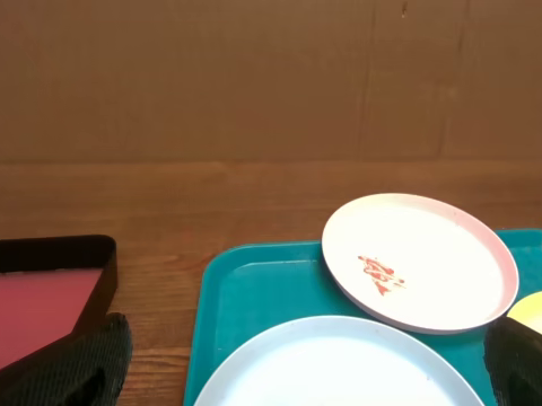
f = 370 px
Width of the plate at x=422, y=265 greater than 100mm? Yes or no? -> yes
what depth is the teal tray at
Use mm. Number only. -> 347
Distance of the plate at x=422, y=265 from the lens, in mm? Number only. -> 372
